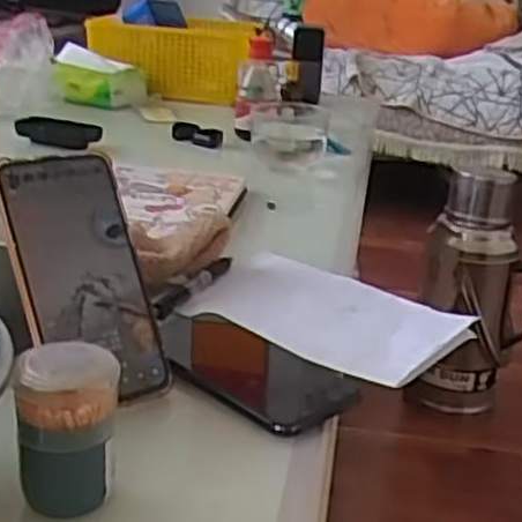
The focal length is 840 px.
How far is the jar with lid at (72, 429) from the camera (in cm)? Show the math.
Edge pixels: (65, 341), (65, 518)
Actual span ≈ 8.6 cm
Apparent span = 518 - 341 = 177 px
Depth = focal length * actual span / apparent span = 840 * 8.6 / 177 = 40.8 cm
